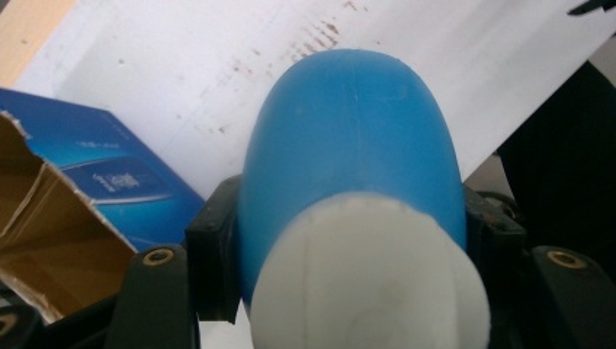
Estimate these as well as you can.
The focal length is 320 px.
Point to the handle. no handle in view
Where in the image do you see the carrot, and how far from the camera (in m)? no carrot in this image
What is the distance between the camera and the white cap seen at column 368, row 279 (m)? 0.052m
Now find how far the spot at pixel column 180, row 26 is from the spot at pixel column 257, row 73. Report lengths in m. 0.113m
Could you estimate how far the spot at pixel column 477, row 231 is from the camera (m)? 0.077m
